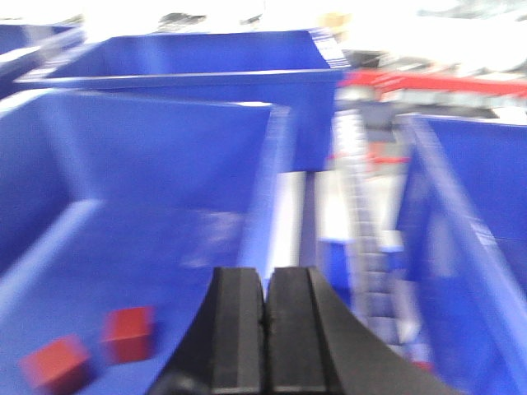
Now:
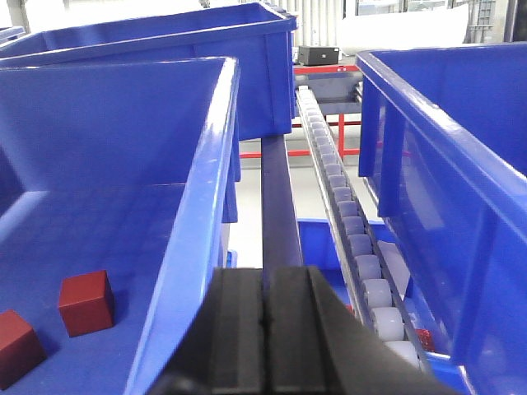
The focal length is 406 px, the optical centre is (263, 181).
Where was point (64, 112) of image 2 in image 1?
[124, 136]
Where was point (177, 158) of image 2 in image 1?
[220, 189]
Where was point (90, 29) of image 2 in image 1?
[149, 40]
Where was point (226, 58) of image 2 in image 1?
[278, 108]
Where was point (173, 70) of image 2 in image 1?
[227, 111]
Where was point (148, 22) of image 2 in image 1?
[207, 39]
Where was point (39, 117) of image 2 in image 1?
[101, 138]
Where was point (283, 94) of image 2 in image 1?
[327, 134]
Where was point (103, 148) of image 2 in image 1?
[154, 172]
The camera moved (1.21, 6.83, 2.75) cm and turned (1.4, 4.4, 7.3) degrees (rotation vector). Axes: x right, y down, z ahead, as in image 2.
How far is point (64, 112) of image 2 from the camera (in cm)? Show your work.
Match in image 1: (124, 136)
Lens distortion: small
With the camera's turn undone = (124, 136) rotated by (-1.4, -4.4, -7.3) degrees = (84, 165)
Shift in y = 165 - 112 = 53 px
Pixels from centre = 165 - 181 = -16 px
Depth = (focal length * move down - pixels from centre * move ahead) / shift = (406 * 6.83 - (-16) * 2.75) / 53 = (2772.98 - (-44)) / 53 = 2816.98 / 53 = 53.2 cm
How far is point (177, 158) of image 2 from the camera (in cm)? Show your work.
Match in image 1: (220, 189)
Lens distortion: small
With the camera's turn undone = (220, 189) rotated by (-1.4, -4.4, -7.3) degrees = (190, 207)
Shift in y = 207 - 158 = 49 px
Pixels from centre = 207 - 181 = 26 px
Depth = (focal length * move down - pixels from centre * move ahead) / shift = (406 * 6.83 - 26 * 2.75) / 49 = (2772.98 - 71.5) / 49 = 2701.48 / 49 = 55.1 cm
